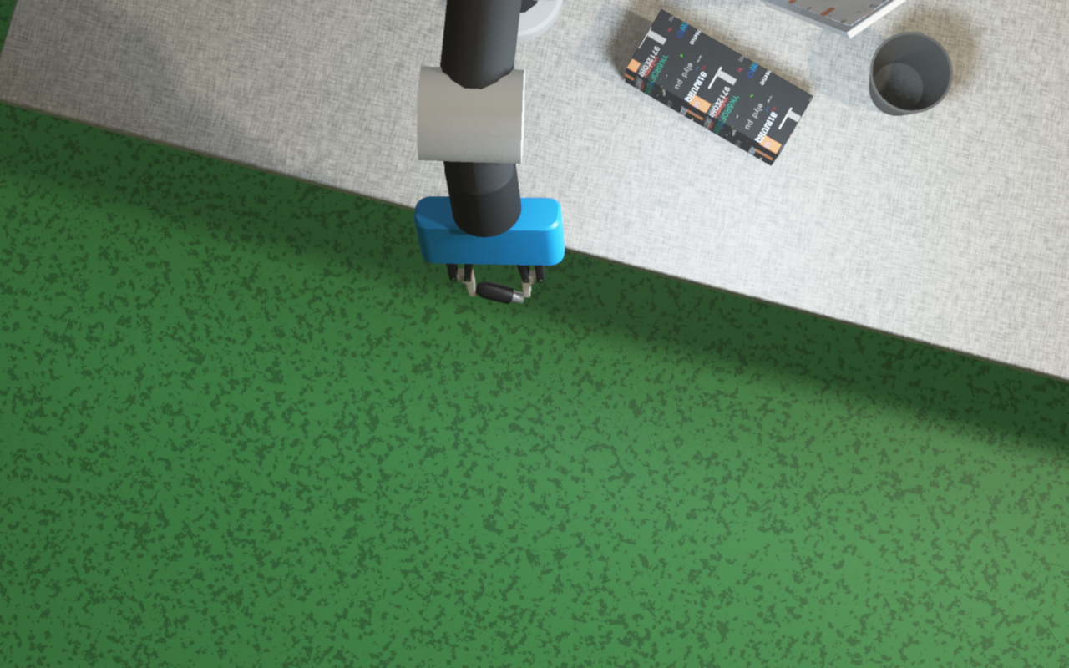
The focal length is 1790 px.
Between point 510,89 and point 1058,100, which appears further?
point 1058,100

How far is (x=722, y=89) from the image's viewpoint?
1922 mm

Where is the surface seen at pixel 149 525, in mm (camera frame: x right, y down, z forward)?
(-609, 303, 2829)

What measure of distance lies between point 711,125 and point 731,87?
0.174ft

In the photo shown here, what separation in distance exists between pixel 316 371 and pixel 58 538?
0.483 meters

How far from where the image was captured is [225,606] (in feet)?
9.245

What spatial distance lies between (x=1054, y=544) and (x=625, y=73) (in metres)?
1.292

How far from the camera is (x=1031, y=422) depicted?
2.844 metres

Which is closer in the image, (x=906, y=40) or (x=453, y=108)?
(x=453, y=108)

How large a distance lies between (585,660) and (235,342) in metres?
0.747

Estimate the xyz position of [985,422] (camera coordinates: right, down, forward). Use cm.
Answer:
(71.5, 14.1, 284.4)

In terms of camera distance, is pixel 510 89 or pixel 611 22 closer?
pixel 510 89

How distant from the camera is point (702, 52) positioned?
6.317ft

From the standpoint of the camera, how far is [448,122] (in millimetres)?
1582

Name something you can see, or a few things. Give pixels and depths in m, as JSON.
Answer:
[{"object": "cup", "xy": [909, 74], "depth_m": 1.985}, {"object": "box", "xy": [716, 88], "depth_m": 1.922}]

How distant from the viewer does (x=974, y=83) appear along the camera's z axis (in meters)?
1.988

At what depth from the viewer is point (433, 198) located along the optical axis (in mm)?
1754

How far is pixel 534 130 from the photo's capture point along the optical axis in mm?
1984
